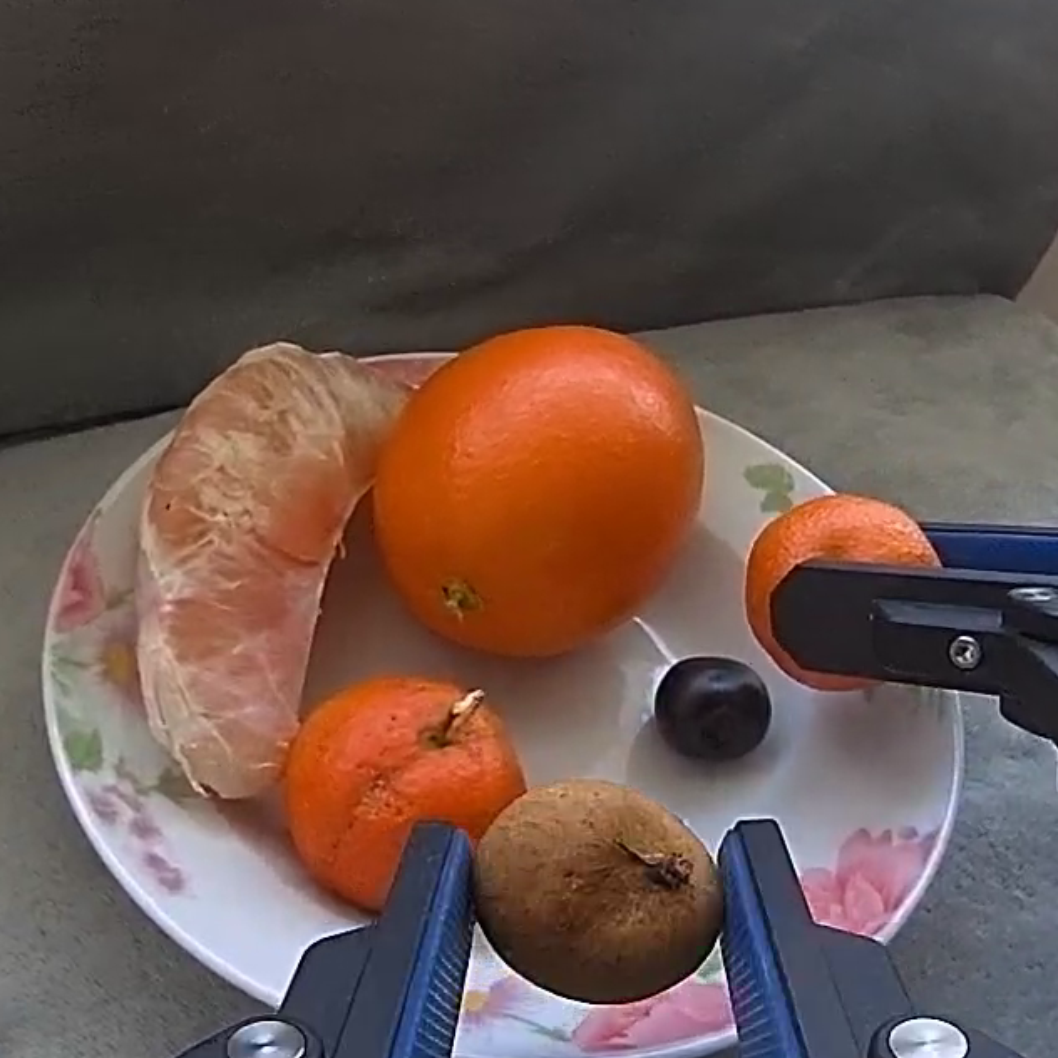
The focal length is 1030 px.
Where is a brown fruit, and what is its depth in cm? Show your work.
Pixel: (601, 891)
Edge pixels: (600, 780), (600, 1005)
Size in the image = 1005 - 780 = 225 px
True size: about 2.6 cm
Distance = focal length * true size / size in the image = 1030 * 2.6 / 225 = 11.9 cm
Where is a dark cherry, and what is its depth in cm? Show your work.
Pixel: (713, 705)
Edge pixels: (655, 710), (772, 710)
Size in the image = 772 - 655 = 117 px
True size: about 2.4 cm
Distance = focal length * true size / size in the image = 1030 * 2.4 / 117 = 21.1 cm
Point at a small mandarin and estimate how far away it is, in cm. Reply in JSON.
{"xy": [407, 789], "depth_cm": 15.7}
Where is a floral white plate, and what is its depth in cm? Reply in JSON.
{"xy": [81, 677], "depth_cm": 16.5}
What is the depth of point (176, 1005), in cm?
15.5
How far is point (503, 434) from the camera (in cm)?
18.8
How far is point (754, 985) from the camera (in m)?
0.093
